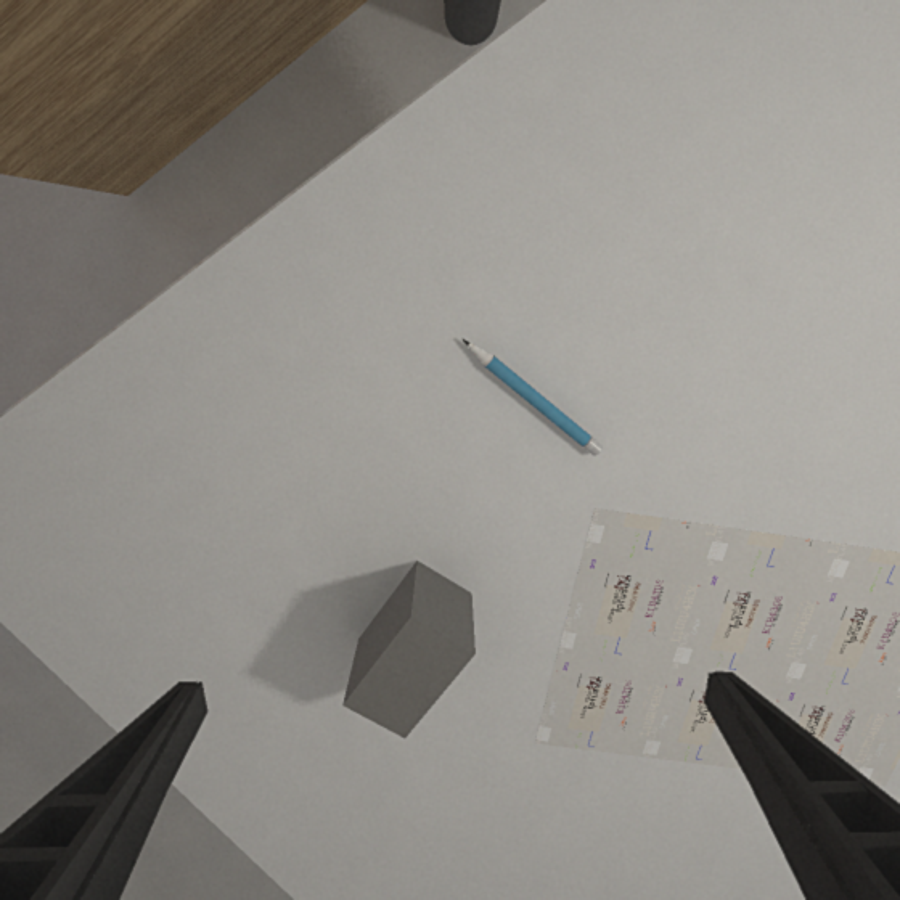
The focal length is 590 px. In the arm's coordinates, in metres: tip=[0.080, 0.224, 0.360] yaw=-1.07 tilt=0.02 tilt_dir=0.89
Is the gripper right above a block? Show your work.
Block: pixel (412, 651)
Where the gripper would land: (452, 363)
Error right in the image ≈ -0.029 m
Error up in the image ≈ -0.167 m
Image right, in the arm's axes = (cos(yaw), sin(yaw)) = (cos(-1.07), sin(-1.07)) = (0.480, -0.877)
Image up, in the arm's axes = (-sin(yaw), cos(yaw)) = (0.877, 0.480)
Move = error right · image right + error up · image up = -0.029 · (0.480, -0.877) + (-0.167) · (0.877, 0.480) = (-0.160, -0.055) m
Goal = tip + move = (0.080, 0.224) + (-0.160, -0.055) = (-0.080, 0.169) m
Length of the move = √((-0.160)² + (-0.055)²) = 0.169 m
Lined up (within 0.02 m)? 0.169 ≥ 0.02, so no
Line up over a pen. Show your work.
Pen: pixel (537, 400)
Where the gripper would land: (452, 363)
Error right in the image ≈ 0.055 m
Error up in the image ≈ -0.023 m
Image right, in the arm's axes = (cos(yaw), sin(yaw)) = (cos(-1.07), sin(-1.07)) = (0.480, -0.877)
Image up, in the arm's axes = (-sin(yaw), cos(yaw)) = (0.877, 0.480)
Move = error right · image right + error up · image up = 0.055 · (0.480, -0.877) + (-0.023) · (0.877, 0.480) = (0.006, -0.059) m
Goal = tip + move = (0.080, 0.224) + (0.006, -0.059) = (0.086, 0.165) m
Length of the move = √(0.006² + (-0.059)²) = 0.059 m
Lined up before the move (within 0.02 m)? 0.059 ≥ 0.02, so no
